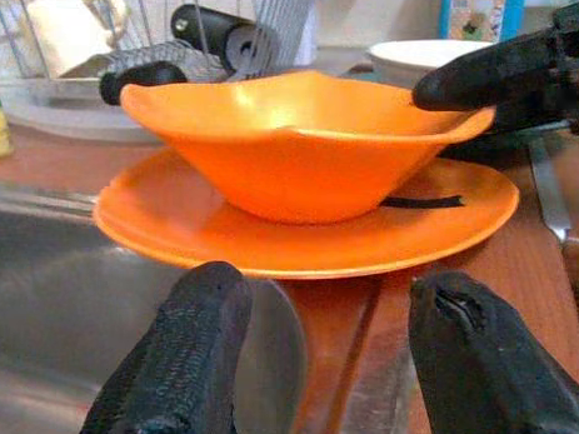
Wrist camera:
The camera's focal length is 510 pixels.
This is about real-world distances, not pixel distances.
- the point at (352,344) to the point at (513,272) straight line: 100 mm
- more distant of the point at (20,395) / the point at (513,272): The point at (20,395)
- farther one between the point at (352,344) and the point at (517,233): The point at (517,233)
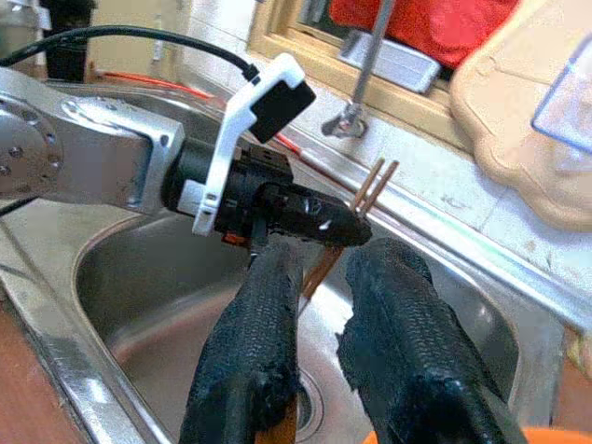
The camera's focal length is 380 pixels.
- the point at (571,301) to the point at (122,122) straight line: 495 mm
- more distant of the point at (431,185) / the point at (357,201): The point at (431,185)
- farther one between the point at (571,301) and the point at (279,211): The point at (571,301)
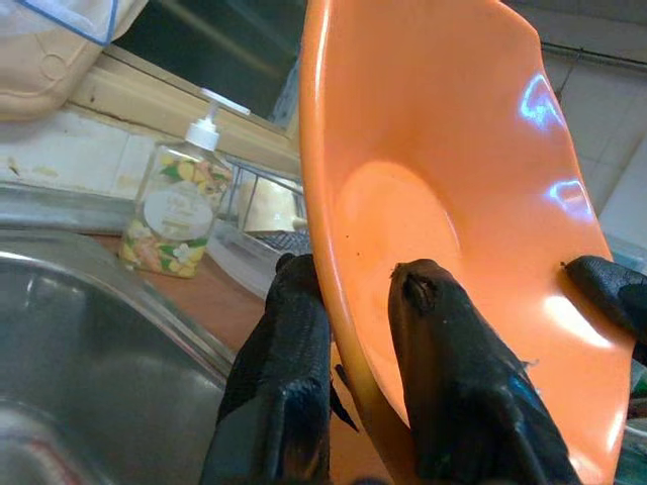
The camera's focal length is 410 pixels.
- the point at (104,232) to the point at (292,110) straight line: 423 mm
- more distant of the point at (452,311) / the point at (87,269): The point at (87,269)
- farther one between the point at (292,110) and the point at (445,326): The point at (292,110)
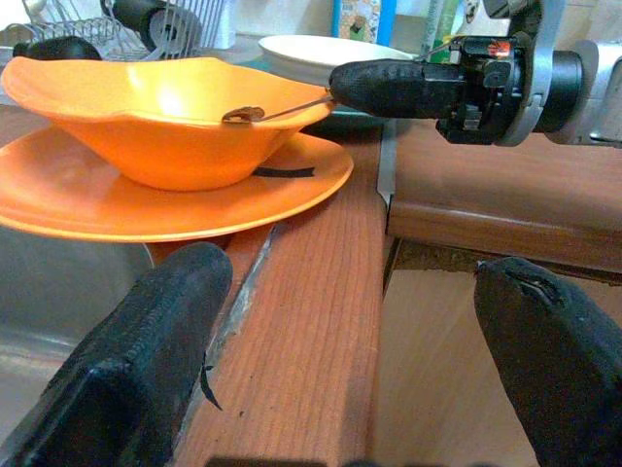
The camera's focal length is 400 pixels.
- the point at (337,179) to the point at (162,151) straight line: 105 mm
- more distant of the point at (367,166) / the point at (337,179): The point at (367,166)
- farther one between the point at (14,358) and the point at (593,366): The point at (14,358)
